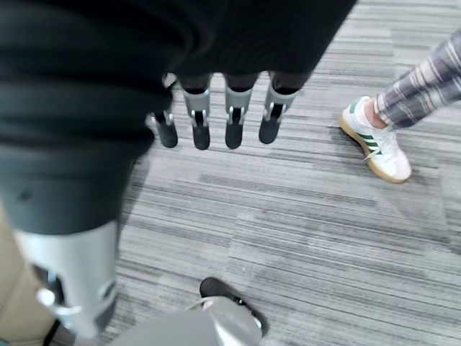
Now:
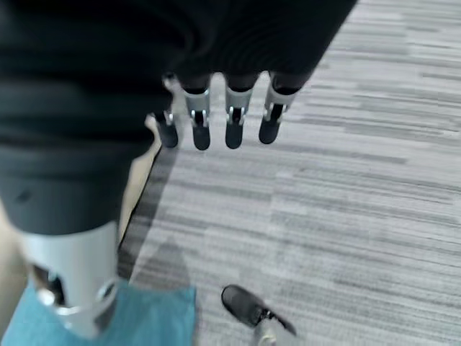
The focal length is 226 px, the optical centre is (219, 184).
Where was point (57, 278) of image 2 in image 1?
on the gripper
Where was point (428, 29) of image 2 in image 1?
[420, 46]
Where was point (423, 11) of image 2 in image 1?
[416, 24]
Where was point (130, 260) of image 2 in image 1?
hidden
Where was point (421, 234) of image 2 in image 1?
[382, 290]
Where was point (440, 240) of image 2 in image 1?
[403, 298]
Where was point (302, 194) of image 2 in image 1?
[259, 236]
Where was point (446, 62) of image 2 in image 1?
hidden
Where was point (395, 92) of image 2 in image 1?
hidden
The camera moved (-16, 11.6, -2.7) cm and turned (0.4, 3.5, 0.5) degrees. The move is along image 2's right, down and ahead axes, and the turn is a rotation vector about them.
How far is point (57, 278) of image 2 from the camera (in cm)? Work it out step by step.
Match in image 1: it moves with the camera, so can't triangulate
Depth ~ 6.7 cm
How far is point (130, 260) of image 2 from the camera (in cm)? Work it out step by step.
Match in image 1: hidden, so can't triangulate
Depth ~ 61.1 cm
